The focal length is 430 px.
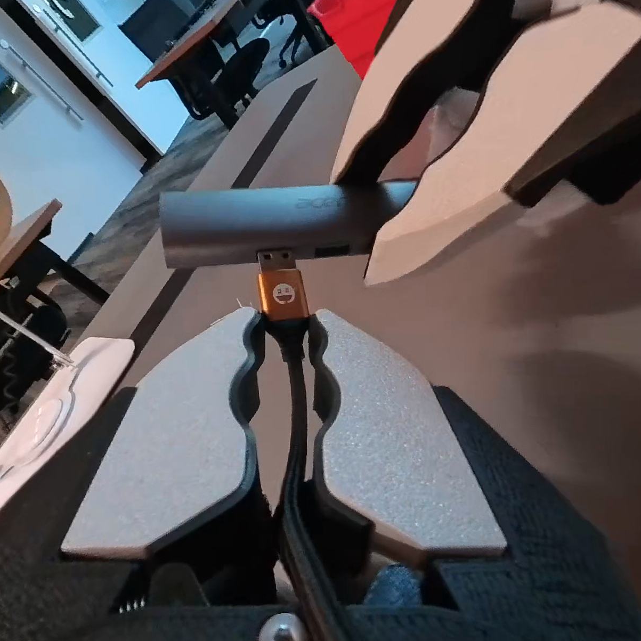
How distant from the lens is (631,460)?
146 millimetres

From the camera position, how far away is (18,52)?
3.94 meters

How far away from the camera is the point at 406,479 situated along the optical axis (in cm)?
7.3

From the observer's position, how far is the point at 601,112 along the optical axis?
0.339ft

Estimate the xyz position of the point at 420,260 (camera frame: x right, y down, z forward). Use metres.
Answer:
(0.030, -0.018, 0.139)

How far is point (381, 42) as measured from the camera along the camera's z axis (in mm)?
155

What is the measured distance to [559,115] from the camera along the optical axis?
0.11 meters

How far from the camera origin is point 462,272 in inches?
9.41

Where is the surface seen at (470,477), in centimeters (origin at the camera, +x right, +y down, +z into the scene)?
(2.5, 2.8, 7.4)

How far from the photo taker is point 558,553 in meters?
0.06

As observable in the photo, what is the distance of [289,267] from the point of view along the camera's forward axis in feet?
0.46

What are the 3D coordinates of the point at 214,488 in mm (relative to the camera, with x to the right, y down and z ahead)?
(-18, 29, 69)
